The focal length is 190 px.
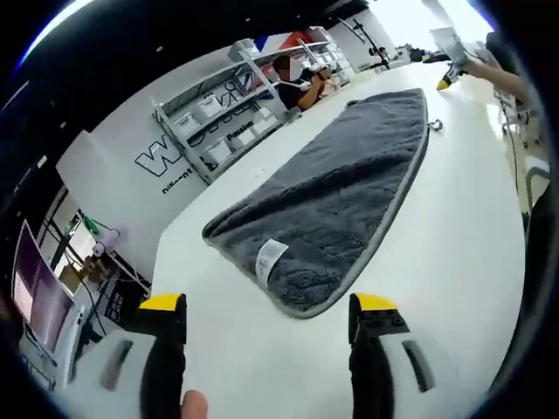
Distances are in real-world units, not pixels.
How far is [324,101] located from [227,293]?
1450 millimetres

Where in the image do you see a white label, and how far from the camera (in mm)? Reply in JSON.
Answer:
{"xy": [270, 259], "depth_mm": 196}

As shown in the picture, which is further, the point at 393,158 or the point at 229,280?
the point at 229,280

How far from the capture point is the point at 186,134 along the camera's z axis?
6.776 ft

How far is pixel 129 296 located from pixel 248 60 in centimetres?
380.9

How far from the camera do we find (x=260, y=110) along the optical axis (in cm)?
254.0

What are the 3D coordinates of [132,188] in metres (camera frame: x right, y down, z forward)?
(-2.091, -0.338, 2.127)

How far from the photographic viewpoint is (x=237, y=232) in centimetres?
32.0

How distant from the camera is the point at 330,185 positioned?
25.0 cm

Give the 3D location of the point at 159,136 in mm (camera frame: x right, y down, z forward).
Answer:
(-1808, -1190, 2334)

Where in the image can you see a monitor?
(35,292)

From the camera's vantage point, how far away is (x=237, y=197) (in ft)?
1.780

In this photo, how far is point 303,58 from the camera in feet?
11.268

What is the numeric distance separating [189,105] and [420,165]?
10.780ft

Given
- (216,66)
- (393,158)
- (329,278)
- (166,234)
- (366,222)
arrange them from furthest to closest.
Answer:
(216,66), (166,234), (393,158), (366,222), (329,278)

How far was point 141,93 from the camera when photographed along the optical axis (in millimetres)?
1997

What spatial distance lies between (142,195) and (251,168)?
2.385 m

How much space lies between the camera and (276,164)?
56.3 centimetres

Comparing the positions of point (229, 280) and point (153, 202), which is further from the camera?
point (153, 202)

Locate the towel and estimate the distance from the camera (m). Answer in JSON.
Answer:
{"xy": [336, 196], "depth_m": 0.231}
